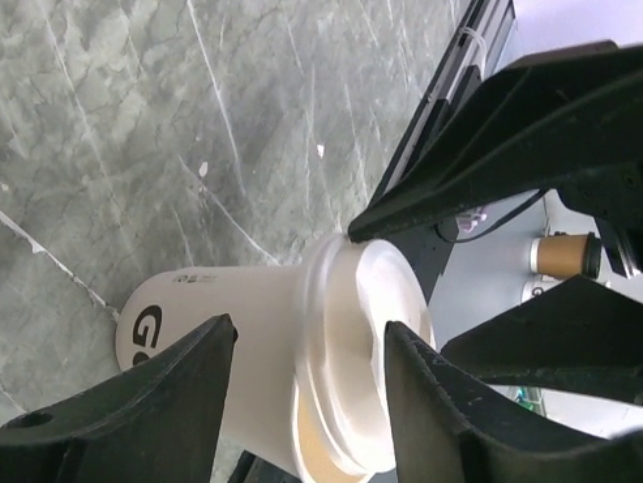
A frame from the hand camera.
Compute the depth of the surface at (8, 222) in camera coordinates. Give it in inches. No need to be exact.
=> 7 in
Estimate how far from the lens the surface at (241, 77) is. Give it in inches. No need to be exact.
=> 11 in
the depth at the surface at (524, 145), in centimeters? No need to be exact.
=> 13 cm
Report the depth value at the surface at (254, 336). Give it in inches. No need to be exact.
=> 7 in
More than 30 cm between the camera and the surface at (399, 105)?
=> yes
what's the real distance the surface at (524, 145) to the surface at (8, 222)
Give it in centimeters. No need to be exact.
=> 18 cm
